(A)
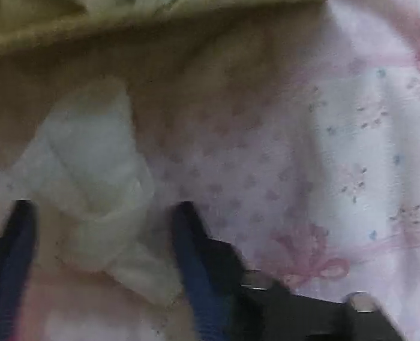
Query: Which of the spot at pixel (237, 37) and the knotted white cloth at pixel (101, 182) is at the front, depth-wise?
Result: the knotted white cloth at pixel (101, 182)
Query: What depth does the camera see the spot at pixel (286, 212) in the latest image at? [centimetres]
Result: approx. 12.1 centimetres
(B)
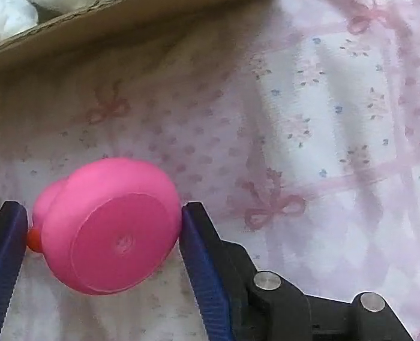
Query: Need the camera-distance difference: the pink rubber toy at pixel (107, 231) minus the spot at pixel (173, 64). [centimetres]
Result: approx. -5.9 centimetres
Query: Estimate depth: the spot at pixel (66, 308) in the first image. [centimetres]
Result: approx. 13.5 centimetres
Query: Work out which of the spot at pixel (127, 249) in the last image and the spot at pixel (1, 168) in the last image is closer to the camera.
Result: the spot at pixel (127, 249) in the last image
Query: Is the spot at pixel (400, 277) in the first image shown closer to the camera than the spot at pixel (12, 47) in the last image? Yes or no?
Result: no
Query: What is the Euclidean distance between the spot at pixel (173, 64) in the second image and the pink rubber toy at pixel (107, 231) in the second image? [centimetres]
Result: approx. 8.9 centimetres
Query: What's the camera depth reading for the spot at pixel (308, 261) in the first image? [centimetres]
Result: approx. 11.8 centimetres
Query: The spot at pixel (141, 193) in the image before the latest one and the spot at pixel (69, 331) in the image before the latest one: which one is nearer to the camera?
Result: the spot at pixel (141, 193) in the image before the latest one
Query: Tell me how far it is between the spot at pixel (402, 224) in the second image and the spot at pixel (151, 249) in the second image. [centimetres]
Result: approx. 9.8 centimetres
